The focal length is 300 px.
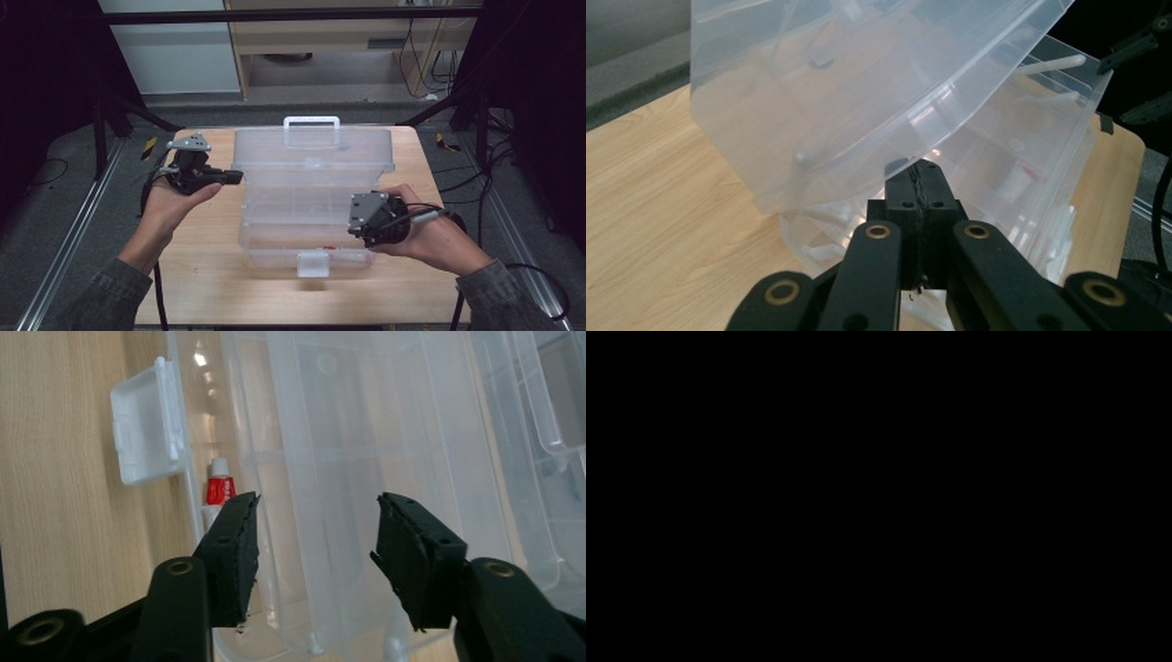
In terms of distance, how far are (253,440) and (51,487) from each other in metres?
0.165

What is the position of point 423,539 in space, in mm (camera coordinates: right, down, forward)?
(33, 11, 75)

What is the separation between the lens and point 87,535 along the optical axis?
222 millimetres

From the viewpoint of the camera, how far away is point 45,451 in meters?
0.219

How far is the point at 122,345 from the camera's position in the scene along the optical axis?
0.841 ft

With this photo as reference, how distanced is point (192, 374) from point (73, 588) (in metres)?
0.204

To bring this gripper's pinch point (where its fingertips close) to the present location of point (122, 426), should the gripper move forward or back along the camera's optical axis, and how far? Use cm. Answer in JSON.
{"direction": "forward", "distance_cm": 8.3}

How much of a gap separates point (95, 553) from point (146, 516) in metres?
0.044

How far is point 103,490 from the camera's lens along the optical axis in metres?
0.231

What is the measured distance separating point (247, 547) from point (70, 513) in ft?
0.653

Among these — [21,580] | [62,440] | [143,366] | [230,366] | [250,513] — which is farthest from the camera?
[230,366]

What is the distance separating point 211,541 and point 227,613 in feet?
0.065

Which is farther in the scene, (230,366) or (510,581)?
(230,366)

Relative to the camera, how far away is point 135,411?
196 mm

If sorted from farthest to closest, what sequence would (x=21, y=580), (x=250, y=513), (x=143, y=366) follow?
(x=143, y=366)
(x=21, y=580)
(x=250, y=513)

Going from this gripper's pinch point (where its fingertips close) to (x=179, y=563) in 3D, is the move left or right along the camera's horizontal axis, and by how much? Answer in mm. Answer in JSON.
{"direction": "left", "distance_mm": 36}

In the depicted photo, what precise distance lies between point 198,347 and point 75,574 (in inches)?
8.78

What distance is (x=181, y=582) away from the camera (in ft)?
0.214

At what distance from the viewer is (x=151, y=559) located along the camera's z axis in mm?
239

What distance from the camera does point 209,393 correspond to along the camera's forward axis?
28.5 cm

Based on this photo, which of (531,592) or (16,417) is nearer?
(531,592)

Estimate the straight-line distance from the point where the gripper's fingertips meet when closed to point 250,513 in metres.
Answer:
0.026

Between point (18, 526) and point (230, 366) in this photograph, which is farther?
point (230, 366)

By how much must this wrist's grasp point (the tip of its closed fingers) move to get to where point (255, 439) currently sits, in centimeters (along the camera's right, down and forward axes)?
(-4.6, -6.3, 18.5)

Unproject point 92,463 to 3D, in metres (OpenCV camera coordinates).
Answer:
(-0.155, -0.026, 0.231)

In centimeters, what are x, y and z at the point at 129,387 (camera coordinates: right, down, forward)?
(-10.8, -7.2, 19.7)

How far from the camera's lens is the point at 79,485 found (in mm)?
225
